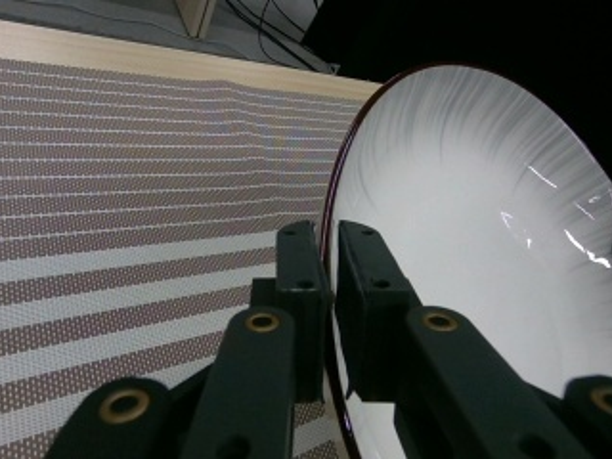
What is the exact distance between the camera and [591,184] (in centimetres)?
19.4

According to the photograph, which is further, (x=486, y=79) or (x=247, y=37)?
(x=247, y=37)

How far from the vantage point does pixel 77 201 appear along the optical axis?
220 millimetres

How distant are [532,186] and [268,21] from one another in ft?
6.35

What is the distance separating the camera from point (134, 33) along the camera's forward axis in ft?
4.51

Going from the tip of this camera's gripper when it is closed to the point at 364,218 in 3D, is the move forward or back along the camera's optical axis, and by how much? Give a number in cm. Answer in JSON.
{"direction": "forward", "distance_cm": 4.1}

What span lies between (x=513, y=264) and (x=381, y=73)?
1.20 metres

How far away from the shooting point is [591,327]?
0.627 feet

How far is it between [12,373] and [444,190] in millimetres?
193

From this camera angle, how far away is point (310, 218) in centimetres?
29.7

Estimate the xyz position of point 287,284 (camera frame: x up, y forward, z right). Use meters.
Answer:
(-0.010, 0.079, -0.004)

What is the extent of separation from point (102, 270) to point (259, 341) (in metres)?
0.17

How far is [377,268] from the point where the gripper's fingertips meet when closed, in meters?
0.03

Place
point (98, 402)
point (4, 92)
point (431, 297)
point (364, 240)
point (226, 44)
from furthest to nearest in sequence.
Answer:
point (226, 44), point (4, 92), point (431, 297), point (364, 240), point (98, 402)

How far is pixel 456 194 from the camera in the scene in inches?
7.17

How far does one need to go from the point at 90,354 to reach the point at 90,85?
0.19m

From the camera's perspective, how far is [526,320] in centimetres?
18.7

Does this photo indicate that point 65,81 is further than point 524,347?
Yes

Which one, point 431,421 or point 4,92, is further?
point 4,92

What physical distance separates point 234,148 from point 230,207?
5.8cm

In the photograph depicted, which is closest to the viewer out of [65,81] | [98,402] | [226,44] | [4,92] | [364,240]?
[98,402]

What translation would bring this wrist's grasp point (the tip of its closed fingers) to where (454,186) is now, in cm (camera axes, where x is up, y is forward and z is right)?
(2.6, 6.8, 5.8)

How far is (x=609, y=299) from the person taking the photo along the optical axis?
0.19m

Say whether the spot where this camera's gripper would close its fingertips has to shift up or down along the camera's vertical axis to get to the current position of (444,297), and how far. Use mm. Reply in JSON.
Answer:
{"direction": "down", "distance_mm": 20}

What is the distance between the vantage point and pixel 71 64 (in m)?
0.28

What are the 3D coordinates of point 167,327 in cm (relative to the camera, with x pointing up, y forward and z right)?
(-4.9, 20.2, -6.8)

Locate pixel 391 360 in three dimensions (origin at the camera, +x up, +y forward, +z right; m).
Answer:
(-0.024, 0.077, 0.016)
